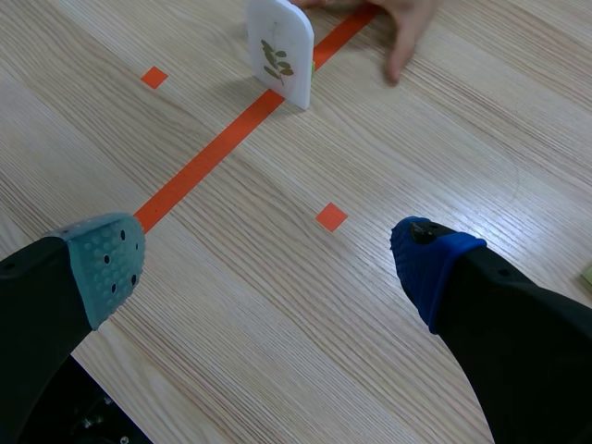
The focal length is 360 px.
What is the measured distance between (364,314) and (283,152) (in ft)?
0.515

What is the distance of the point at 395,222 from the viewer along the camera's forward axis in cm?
30.7

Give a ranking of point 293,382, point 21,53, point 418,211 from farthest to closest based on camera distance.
point 21,53 > point 418,211 > point 293,382

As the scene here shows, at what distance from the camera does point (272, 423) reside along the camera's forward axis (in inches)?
9.96

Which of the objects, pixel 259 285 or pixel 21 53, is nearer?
pixel 259 285

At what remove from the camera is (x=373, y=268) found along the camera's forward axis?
0.293 metres

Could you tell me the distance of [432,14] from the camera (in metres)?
0.389

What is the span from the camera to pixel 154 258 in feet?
0.953

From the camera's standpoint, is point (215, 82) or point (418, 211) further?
point (215, 82)

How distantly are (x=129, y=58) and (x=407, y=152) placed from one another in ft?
0.945

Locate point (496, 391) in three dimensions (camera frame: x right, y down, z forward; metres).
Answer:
(0.043, 0.038, 0.080)

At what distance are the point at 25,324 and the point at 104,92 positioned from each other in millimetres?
330

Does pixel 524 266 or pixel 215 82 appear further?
pixel 215 82

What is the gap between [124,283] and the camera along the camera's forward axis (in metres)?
0.112

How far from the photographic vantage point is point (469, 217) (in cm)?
31.0

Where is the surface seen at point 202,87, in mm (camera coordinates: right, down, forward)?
(-97, -129, 349)

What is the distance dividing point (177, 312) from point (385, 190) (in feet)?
0.651

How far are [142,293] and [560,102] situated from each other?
0.425 m

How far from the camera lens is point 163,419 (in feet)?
0.826

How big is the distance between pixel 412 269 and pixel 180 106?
11.79 inches

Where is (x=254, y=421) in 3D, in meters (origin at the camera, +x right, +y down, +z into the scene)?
(-0.033, 0.142, 0.253)

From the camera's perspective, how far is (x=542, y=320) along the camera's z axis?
67 millimetres

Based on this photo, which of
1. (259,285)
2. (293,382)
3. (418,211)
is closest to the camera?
(293,382)
